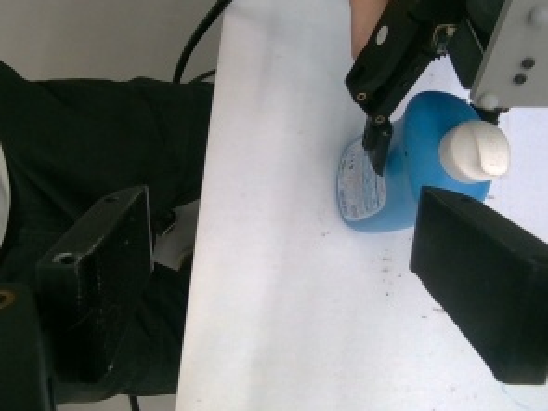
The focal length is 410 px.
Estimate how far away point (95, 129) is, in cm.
48.1
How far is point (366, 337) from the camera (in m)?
0.378
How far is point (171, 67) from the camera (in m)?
1.105
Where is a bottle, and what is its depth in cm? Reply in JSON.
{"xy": [448, 153], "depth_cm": 21.5}
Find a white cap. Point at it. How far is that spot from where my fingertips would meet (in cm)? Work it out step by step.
Where the fingertips would meet: pixel (276, 213), depth ≈ 11.2 cm
White cap: pixel (472, 147), depth ≈ 20.6 cm
Forward = object depth − fingertip depth = 20.6 − 11.2 = 9.4 cm
Right of the fingertips ≈ 10.8 cm
Down from the fingertips ≈ -2.8 cm
Total distance = √(forward² + right² + down²) = √(9.4² + 10.8² + (-2.8)²) = 14.6 cm
